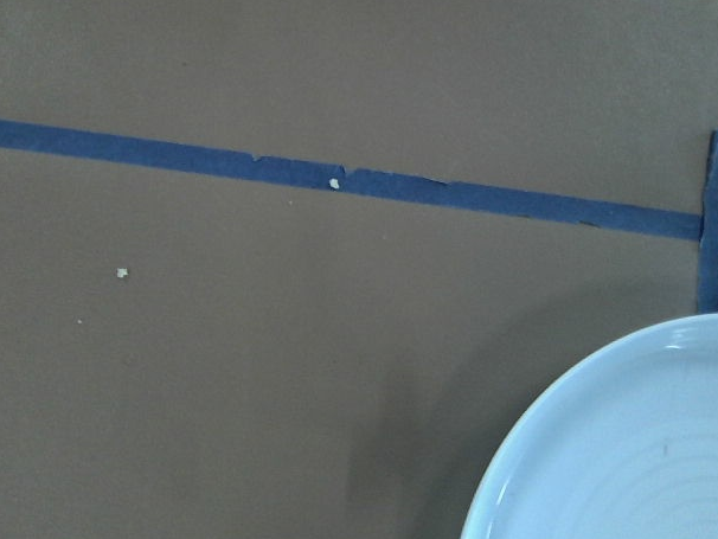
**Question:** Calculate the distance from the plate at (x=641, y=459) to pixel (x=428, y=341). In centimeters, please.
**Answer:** 8.0 cm.

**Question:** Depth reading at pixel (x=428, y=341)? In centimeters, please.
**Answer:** 18.9 cm.

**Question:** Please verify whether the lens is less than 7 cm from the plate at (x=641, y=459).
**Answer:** No.

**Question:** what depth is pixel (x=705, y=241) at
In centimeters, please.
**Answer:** 20.0 cm.

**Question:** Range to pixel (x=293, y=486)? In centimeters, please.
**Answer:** 18.1 cm.

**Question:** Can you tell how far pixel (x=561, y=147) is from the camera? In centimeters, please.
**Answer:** 20.0 cm.

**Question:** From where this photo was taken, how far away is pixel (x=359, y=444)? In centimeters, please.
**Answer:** 18.4 cm.

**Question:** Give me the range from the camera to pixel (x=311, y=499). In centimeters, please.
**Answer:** 18.1 cm.

